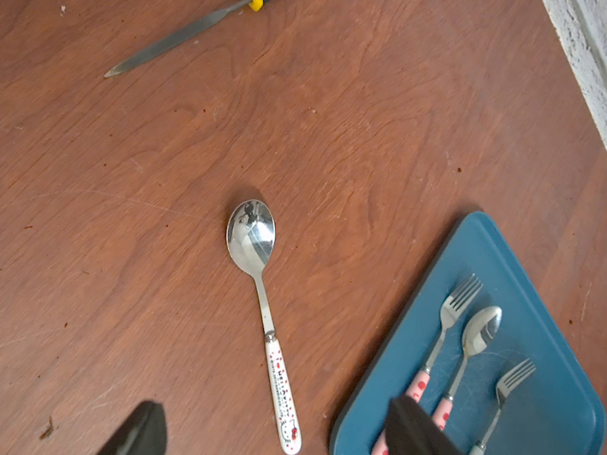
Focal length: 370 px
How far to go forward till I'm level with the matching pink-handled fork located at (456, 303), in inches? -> 8.5 in
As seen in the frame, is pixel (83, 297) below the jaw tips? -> no
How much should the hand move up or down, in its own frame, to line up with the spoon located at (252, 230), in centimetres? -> down: 4.4 cm
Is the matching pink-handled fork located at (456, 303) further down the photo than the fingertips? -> no
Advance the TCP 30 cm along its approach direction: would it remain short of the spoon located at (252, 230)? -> no
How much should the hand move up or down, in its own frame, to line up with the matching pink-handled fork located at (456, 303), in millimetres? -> down: 160 mm
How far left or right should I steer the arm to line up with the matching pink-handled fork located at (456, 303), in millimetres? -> right: 174 mm
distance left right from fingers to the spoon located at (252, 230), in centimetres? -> left: 1.9 cm
